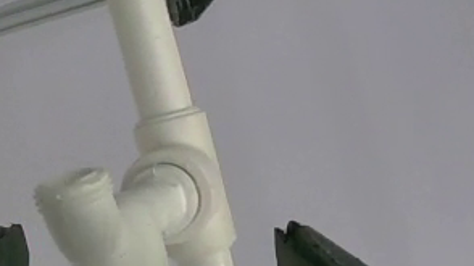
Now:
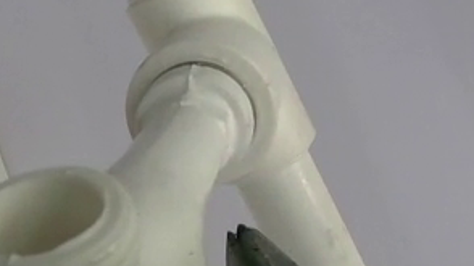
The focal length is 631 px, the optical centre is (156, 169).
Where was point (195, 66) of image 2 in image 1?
[172, 168]
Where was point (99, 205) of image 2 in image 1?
moved
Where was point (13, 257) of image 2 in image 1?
moved
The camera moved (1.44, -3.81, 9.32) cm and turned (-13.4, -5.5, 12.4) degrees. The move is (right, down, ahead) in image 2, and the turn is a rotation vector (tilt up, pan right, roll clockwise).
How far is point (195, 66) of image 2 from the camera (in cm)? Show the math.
Match in image 1: (172, 168)
Lens distortion: small
With the camera's turn undone = (172, 168) rotated by (13.4, 5.5, -12.4) degrees = (217, 8)
Parallax in y = 8 - 66 = -58 px
Pixels from centre = 8 - 169 = -161 px
Depth = (focal length · move down - pixels from centre · move ahead) / parallax = (631 · (-3.81) - (-161) · 9.32) / (-58) = (-2404.11 - (-1500.52)) / (-58) = -903.59 / (-58) = 15.6 cm
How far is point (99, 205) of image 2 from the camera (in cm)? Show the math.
Match in image 1: it moved, so can't triangulate
Estimated depth ≈ 7.6 cm
